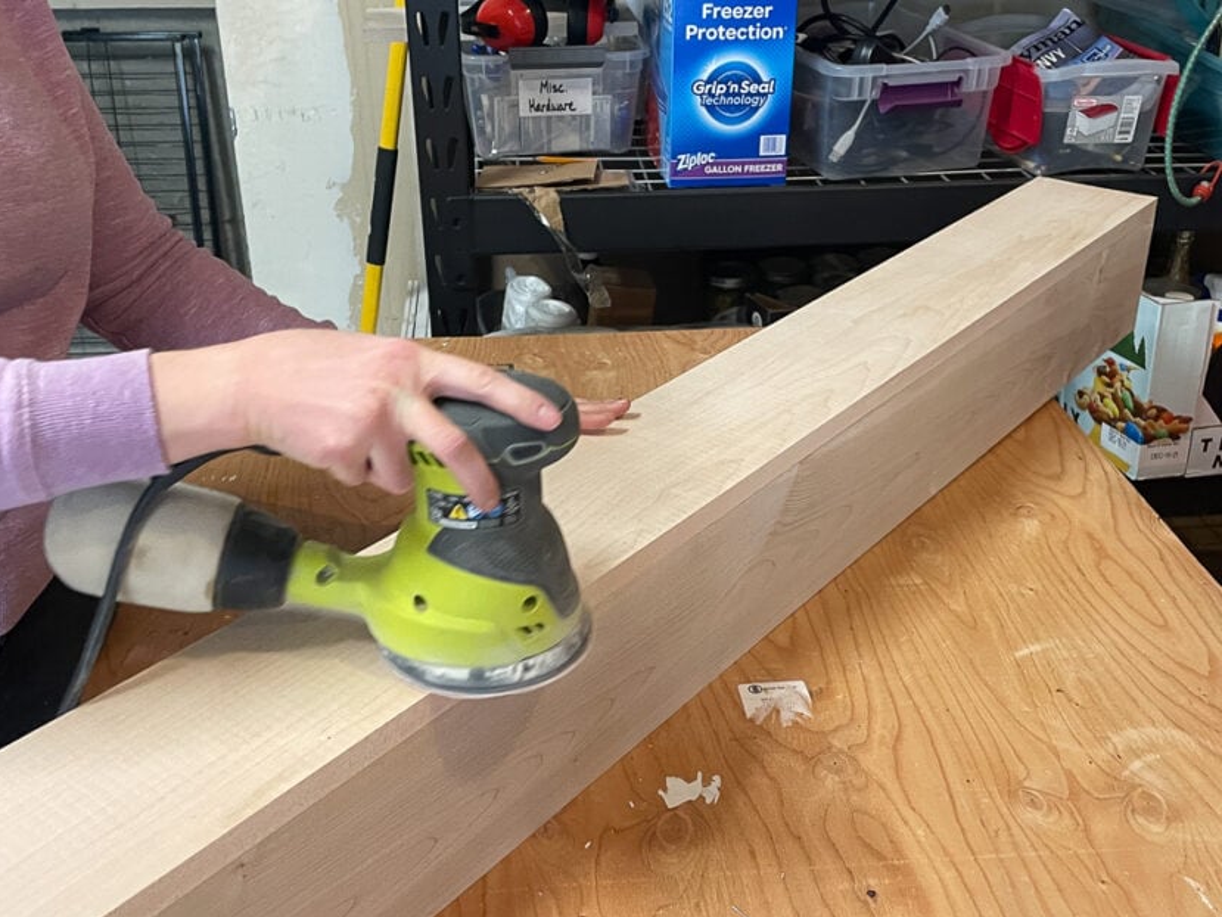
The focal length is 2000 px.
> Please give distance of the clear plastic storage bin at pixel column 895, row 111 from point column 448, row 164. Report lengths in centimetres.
39
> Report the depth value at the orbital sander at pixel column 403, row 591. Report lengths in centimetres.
108
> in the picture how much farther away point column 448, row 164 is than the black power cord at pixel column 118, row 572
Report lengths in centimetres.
64
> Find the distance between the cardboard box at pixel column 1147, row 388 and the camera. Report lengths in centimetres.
177
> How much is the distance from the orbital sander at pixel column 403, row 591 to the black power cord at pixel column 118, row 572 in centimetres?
16
